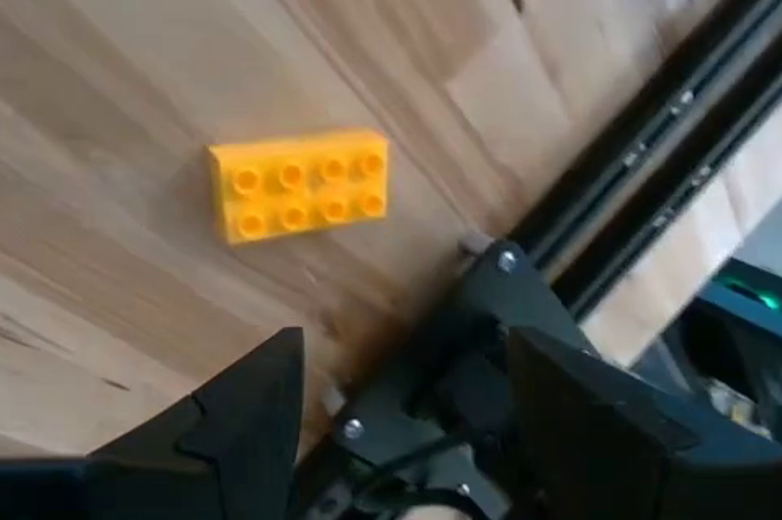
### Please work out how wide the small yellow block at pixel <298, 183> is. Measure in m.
roughly 0.033 meters

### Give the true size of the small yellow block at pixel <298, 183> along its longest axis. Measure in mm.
I'd say 65 millimeters.

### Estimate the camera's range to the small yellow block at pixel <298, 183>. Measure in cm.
Close to 18.8 centimeters.

